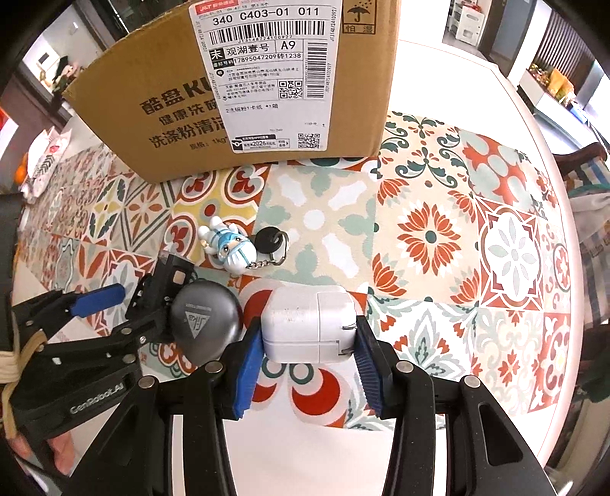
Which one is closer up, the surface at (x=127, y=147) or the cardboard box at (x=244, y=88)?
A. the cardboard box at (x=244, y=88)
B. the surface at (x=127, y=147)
A
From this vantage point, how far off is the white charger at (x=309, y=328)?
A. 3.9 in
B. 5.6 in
A
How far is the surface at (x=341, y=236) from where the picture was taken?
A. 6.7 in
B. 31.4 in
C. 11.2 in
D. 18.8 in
A
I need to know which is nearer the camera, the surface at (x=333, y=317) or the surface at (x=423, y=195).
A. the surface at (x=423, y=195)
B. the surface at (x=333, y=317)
B
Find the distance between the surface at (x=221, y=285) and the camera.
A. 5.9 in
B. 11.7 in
A
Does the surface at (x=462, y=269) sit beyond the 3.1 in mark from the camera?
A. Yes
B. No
A
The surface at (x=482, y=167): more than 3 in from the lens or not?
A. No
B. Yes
B
